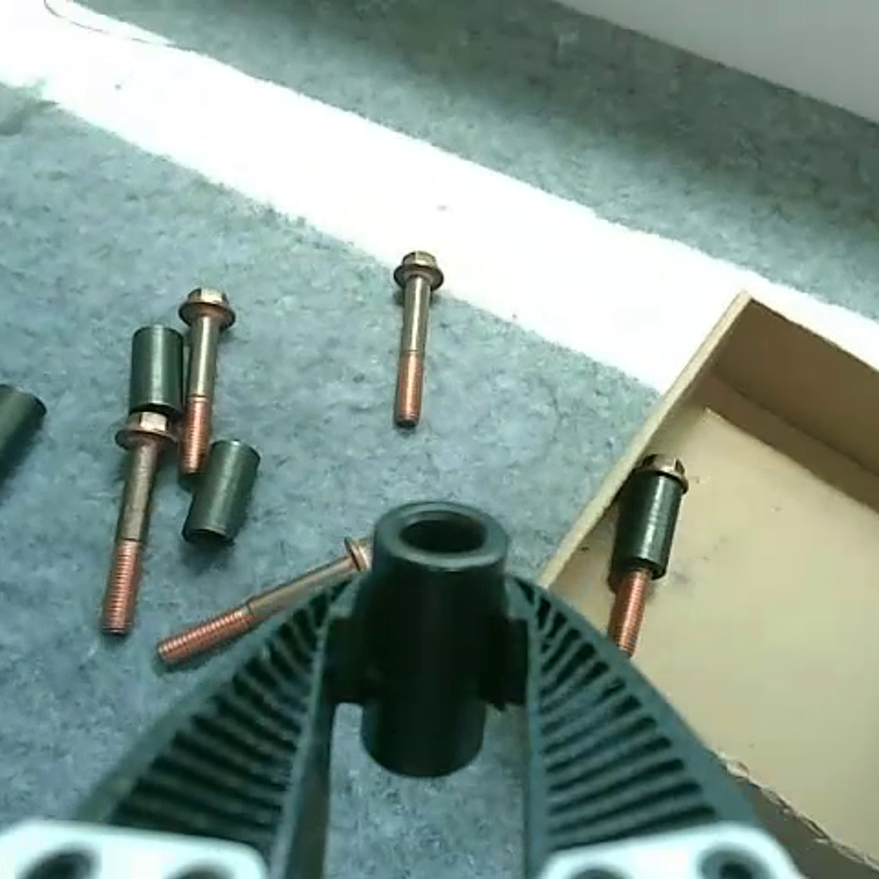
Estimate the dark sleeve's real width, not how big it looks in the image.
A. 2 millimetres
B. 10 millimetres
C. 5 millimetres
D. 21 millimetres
D.
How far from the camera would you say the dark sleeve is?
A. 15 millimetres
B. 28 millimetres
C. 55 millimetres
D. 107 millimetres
D.
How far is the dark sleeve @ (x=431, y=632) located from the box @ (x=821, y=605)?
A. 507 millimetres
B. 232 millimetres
B.
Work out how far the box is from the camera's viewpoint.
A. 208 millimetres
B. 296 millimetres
B.
